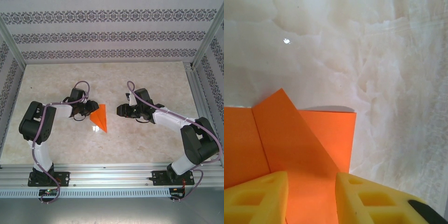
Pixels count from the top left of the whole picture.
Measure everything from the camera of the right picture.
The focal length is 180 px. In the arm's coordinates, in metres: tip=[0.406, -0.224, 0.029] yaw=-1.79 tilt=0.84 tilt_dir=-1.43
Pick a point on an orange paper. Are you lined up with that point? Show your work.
Orange paper: pixel (304, 140)
Where the gripper would land if lowered vertically: (298, 173)
Offset right in the picture ≈ 0.004 m
Offset up in the picture ≈ 0.018 m
Picture right, in the arm's axes = (cos(yaw), sin(yaw)) = (cos(-1.79), sin(-1.79)) = (-0.217, -0.976)
Picture up, in the arm's axes = (-sin(yaw), cos(yaw)) = (0.976, -0.217)
Move = offset right × picture right + offset up × picture up = 0.004 × (-0.217, -0.976) + 0.018 × (0.976, -0.217) = (0.017, -0.008) m
New position = tip + move = (0.406, -0.224) + (0.017, -0.008) = (0.423, -0.232) m
Length of the move = √(0.017² + (-0.008)²) = 0.019 m
Lined up (within 0.02 m)? 0.019 < 0.02, so yes
